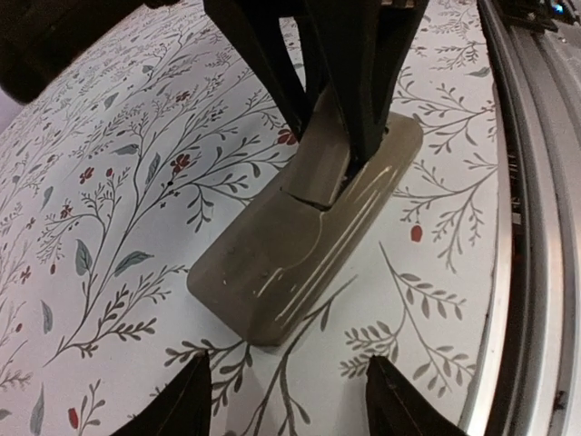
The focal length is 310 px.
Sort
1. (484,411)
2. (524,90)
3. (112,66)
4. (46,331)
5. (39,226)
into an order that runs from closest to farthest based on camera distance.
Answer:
1. (484,411)
2. (46,331)
3. (524,90)
4. (39,226)
5. (112,66)

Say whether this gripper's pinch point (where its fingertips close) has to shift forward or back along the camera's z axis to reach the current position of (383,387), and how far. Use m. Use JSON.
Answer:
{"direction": "back", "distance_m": 0.018}

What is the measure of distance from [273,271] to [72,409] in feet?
0.429

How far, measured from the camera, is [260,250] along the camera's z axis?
0.374 feet

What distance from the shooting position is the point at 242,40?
101 mm

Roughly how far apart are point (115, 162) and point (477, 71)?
0.287 m

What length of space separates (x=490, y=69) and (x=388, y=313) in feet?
0.682

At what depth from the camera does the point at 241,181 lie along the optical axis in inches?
6.66

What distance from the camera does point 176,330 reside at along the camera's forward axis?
0.126 meters

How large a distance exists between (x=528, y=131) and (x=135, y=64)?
415 millimetres

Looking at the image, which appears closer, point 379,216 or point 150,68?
point 379,216

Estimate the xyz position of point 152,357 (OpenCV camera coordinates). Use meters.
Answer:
(-0.061, 0.064, 0.120)

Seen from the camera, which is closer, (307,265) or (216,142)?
(307,265)

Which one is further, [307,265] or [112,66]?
[112,66]

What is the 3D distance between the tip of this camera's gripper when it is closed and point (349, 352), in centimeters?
2.6

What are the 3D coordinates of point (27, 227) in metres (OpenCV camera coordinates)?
(-0.221, 0.011, 0.198)

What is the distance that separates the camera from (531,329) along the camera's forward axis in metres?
0.096

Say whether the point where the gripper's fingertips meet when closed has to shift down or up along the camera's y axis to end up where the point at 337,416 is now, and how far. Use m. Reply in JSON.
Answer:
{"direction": "down", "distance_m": 0.021}

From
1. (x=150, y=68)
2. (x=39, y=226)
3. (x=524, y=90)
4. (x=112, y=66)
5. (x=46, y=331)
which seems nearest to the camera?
(x=46, y=331)

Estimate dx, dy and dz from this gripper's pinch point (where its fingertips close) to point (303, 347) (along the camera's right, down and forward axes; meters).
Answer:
(0.006, 0.000, 0.019)

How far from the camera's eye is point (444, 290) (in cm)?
11.2

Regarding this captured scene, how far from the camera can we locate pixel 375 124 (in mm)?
113

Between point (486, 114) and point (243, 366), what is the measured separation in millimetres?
195

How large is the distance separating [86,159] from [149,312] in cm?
17.2

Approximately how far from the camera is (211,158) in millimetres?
186

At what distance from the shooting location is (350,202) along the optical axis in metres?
0.119

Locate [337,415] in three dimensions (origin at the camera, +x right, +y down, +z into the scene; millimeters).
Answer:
(18, 72, 95)
